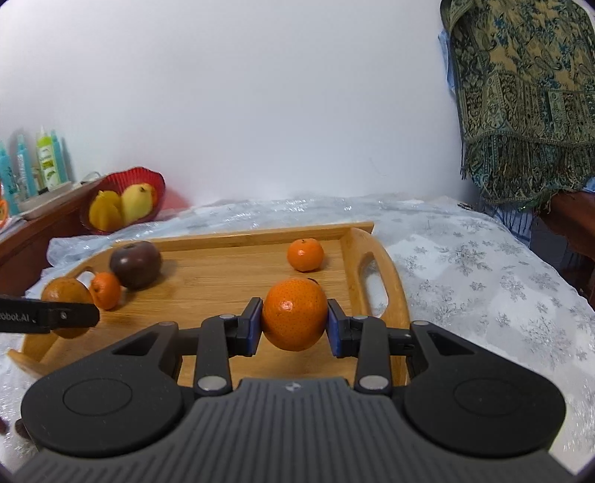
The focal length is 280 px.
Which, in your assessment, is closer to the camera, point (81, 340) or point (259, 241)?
point (81, 340)

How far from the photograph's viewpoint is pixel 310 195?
65.4 cm

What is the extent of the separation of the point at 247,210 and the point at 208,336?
445 mm

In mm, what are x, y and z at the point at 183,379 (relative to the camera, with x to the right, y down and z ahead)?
(-79, 100, 165)

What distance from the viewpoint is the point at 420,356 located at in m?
0.07

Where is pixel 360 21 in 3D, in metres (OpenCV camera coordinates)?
(0.146, -0.481, 0.464)

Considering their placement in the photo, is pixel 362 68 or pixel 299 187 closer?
pixel 362 68

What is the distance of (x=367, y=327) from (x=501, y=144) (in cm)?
52.6

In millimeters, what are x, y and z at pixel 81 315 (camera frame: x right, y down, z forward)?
(-154, 56, 150)

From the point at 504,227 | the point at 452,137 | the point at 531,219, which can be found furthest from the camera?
the point at 452,137

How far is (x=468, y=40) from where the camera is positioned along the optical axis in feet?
1.34

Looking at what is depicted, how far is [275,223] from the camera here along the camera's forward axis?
443 millimetres

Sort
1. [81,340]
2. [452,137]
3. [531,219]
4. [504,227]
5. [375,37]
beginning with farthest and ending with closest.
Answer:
[452,137] > [375,37] > [531,219] > [504,227] > [81,340]

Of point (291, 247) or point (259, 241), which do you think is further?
point (259, 241)

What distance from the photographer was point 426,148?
1.894 ft

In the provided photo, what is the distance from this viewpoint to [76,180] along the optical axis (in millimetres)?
677

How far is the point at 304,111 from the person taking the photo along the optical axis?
0.57m

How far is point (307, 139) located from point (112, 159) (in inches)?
21.83

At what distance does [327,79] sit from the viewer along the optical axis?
53.5 cm

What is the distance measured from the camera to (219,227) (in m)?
0.46

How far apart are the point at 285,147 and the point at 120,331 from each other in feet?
1.68

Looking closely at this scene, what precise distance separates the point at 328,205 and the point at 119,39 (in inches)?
28.52

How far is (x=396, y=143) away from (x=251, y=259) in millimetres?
457
